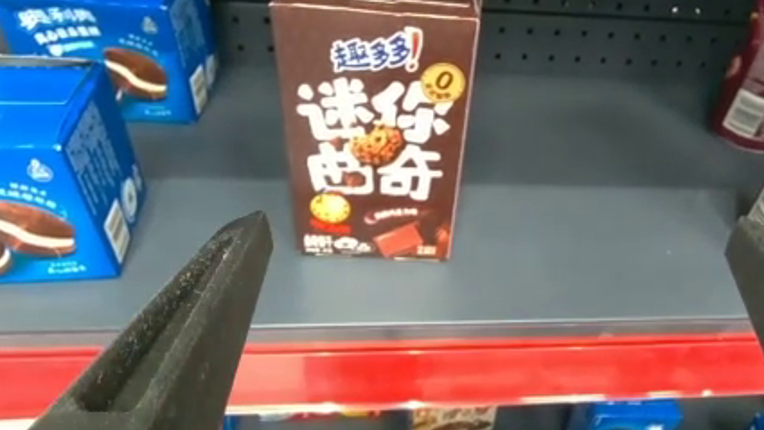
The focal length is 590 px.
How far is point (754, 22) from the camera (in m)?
0.44
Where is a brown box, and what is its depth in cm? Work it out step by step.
Position in the image: (374, 36)
Endpoints: (283, 111), (466, 119)
Size in pixels = sqrt((466 - 283)**2 + (119 - 111)**2) = 183 px
Actual size ~ 8.8 cm
Distance from the camera = focal length * actual size / size in pixels = 590 * 8.8 / 183 = 28.4 cm
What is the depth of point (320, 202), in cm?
32.1
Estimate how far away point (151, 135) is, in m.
0.42
